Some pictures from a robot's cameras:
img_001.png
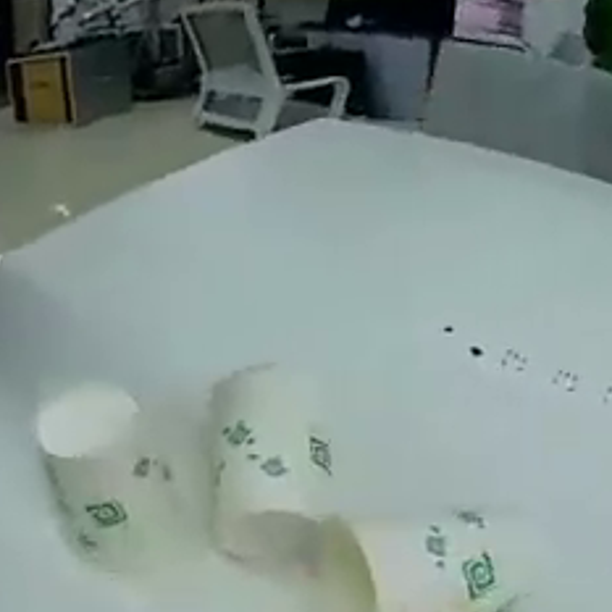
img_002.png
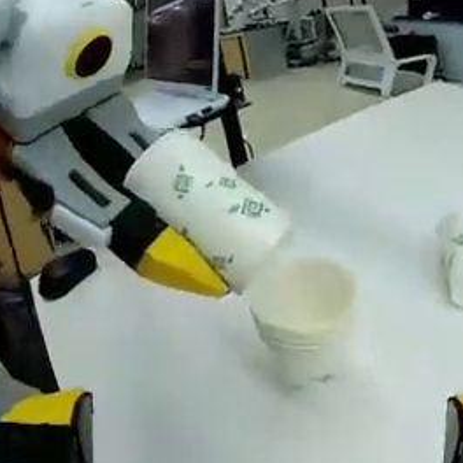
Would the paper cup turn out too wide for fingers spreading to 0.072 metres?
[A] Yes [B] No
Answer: [B] No
